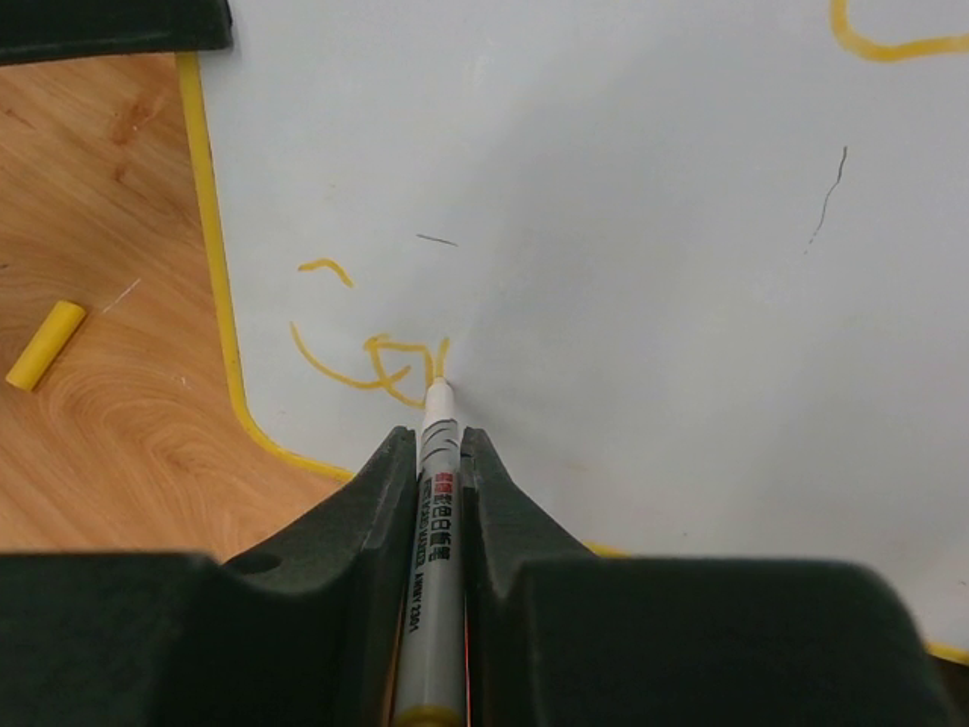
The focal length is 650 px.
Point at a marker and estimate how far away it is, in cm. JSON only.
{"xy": [427, 685], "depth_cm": 7.8}
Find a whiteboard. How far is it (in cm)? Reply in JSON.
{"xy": [735, 218], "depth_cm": 14.7}
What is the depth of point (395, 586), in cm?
9.6
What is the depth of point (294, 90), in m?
0.158
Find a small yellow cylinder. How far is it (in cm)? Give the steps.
Pixel: (65, 317)
Edges: (17, 387), (74, 304)
Span in pixels = sqrt((74 - 17)^2 + (387 - 304)^2) = 101 px
Physical span: about 4.2 cm
Distance from the camera = focal length * physical span / span in pixels = 650 * 4.2 / 101 = 27.0 cm
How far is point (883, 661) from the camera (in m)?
0.031
